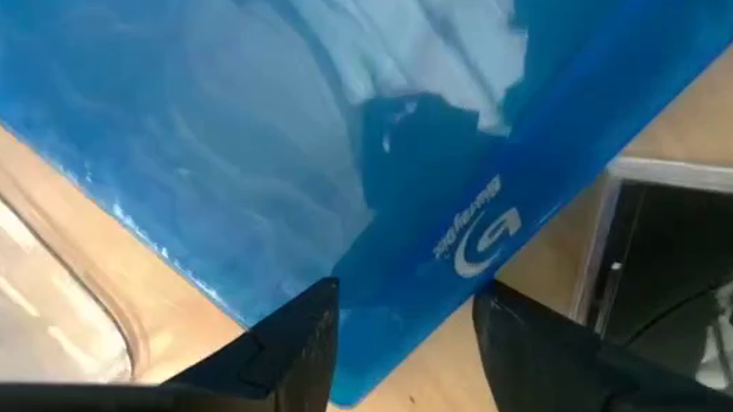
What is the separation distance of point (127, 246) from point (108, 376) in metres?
0.064

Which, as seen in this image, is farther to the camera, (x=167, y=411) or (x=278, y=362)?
(x=278, y=362)

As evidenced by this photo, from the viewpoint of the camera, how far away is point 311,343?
74 millimetres

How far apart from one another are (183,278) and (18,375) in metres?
0.127

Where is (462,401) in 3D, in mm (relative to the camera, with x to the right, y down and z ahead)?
(24, 49, 112)

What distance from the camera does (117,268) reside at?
140 mm

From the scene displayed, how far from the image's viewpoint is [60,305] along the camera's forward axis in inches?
6.27

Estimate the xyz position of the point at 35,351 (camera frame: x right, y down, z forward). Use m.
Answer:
(-0.136, 0.060, 0.178)

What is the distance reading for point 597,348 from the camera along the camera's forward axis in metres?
0.068

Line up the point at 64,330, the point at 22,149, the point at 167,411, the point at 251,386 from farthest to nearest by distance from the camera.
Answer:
the point at 64,330, the point at 22,149, the point at 251,386, the point at 167,411

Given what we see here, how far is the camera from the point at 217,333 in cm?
13.5

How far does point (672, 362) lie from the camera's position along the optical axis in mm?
90

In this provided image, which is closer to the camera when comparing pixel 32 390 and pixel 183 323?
pixel 32 390

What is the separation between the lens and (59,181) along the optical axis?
0.443ft

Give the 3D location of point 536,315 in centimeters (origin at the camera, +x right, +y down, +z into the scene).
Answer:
(3.1, 2.0, 8.1)

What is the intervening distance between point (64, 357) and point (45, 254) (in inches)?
1.88

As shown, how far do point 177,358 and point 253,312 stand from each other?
0.041m

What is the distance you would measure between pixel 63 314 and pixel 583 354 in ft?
0.568

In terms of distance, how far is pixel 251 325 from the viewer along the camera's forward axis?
0.417ft

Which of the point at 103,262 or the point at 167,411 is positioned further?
the point at 103,262

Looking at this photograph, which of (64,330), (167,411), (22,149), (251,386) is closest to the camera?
(167,411)

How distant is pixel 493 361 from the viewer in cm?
9.1

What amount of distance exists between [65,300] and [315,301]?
0.120 m
